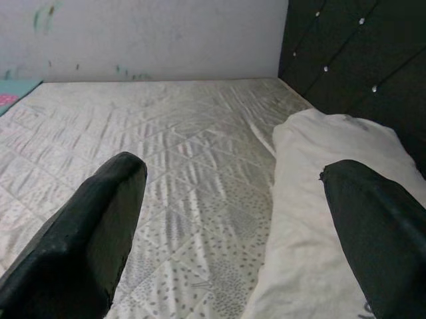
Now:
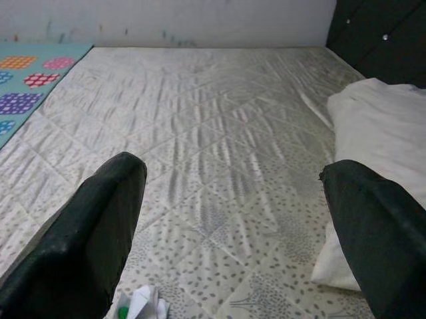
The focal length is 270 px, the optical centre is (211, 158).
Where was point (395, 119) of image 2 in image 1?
[325, 151]
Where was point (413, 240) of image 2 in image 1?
on the gripper
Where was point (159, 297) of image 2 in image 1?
out of view
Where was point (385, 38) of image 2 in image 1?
[325, 69]
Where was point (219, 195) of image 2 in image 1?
[150, 240]
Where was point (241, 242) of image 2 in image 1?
[166, 296]
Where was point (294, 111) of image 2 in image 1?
[241, 143]
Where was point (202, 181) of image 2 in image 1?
hidden
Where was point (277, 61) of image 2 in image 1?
[230, 92]
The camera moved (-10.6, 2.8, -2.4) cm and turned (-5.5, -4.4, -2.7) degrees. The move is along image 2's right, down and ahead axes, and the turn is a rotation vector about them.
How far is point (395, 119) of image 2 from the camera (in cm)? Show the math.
Same point in image 1: (325, 151)
Lens distortion: small
With the camera's turn undone = (325, 151) rotated by (5.5, 4.4, 2.7) degrees = (352, 130)
Disparity in x = 352 - 395 = -43 px
Pixels from centre = 352 - 211 = 141 px
Depth = (focal length * move right - pixels from centre * move ahead) / disparity = (270 * (-10.6) - 141 * (-2.4)) / (-43) = (-2862 - (-338.4)) / (-43) = -2523.6 / (-43) = 58.7 cm
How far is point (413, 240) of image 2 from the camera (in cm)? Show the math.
Same point in image 1: it moves with the camera, so can't triangulate
Estimated depth ≈ 6.1 cm
